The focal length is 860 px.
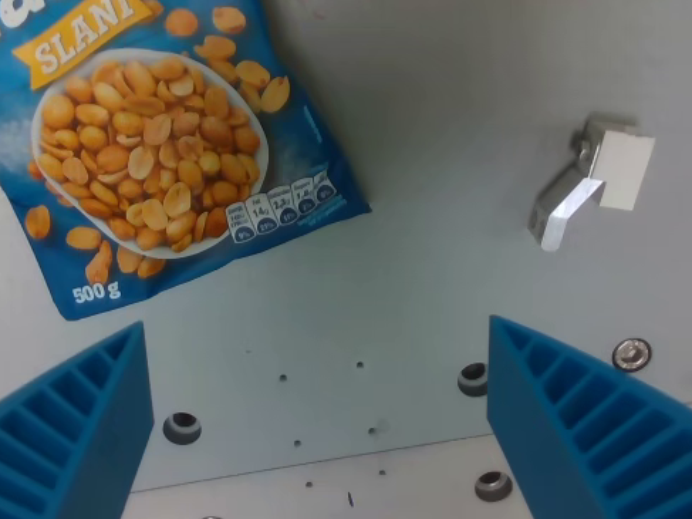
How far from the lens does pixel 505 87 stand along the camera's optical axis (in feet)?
1.167

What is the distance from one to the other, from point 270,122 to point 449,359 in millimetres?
146

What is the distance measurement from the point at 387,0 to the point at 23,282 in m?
0.196

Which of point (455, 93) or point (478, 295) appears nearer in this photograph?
point (455, 93)

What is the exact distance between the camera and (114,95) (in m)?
0.314

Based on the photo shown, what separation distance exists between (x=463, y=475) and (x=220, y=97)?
0.225 meters

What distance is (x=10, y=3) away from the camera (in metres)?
0.303

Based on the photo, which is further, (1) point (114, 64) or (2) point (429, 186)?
(2) point (429, 186)

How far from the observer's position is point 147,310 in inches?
15.12

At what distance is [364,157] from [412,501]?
0.180 metres

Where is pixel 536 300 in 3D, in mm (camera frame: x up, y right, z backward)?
(-19, 86, -394)

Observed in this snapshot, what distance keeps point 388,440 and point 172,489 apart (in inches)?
4.33

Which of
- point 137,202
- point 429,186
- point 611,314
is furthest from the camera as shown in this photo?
point 611,314

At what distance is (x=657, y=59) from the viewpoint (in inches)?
13.98

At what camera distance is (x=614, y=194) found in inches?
14.11

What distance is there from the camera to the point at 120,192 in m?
0.339

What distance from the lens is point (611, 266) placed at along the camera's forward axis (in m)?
0.390

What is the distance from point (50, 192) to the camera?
0.343 metres

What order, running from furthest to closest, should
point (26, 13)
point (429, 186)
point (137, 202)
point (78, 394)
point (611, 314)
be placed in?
1. point (611, 314)
2. point (429, 186)
3. point (137, 202)
4. point (26, 13)
5. point (78, 394)

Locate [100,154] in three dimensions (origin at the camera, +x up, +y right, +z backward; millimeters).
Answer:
(40, -94, -328)

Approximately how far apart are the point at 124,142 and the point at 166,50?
0.041 m

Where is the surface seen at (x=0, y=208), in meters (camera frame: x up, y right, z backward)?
(0.022, -0.146, -0.362)

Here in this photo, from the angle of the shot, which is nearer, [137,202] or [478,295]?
[137,202]
